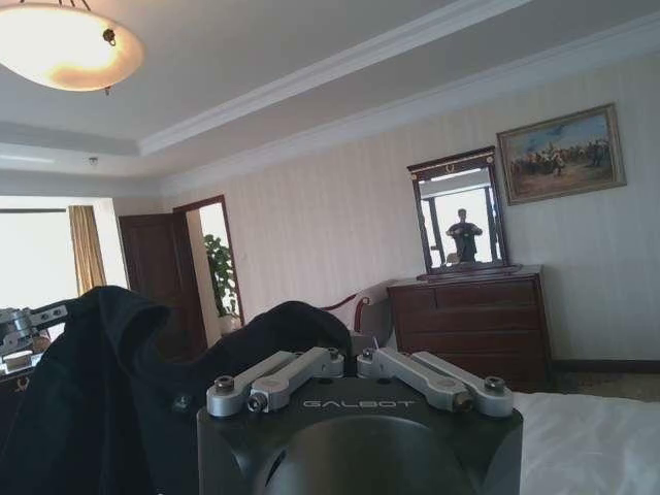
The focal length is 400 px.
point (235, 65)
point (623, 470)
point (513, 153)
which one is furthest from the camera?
point (513, 153)

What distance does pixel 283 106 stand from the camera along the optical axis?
10.710 feet

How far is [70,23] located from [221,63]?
4.335 ft

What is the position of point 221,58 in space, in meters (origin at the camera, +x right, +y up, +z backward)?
(-0.661, 1.216, -2.536)

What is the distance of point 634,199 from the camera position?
2877mm

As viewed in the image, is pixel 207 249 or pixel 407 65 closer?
pixel 407 65

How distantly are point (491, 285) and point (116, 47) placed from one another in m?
2.694

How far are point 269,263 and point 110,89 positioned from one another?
2.406 m

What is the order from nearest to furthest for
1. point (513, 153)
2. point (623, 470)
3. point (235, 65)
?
point (623, 470), point (235, 65), point (513, 153)

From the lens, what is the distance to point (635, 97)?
2.817 meters

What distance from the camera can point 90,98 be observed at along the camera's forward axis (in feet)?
9.093

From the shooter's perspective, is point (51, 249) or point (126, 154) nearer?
point (126, 154)

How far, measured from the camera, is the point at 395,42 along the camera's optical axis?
8.542 ft

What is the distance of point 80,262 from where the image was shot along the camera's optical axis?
484.8 cm

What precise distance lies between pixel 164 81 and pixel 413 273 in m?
2.562

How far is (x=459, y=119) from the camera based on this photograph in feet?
11.198

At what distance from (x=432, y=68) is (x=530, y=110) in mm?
866

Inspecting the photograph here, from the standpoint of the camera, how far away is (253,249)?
4.678 meters

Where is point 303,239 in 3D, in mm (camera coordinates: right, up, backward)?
(-235, 114, -4321)

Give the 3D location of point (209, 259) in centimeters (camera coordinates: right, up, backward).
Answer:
(-151.2, -11.6, -526.7)

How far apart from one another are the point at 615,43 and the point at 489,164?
113.9 cm

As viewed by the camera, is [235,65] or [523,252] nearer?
[235,65]

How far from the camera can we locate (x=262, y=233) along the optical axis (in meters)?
4.591
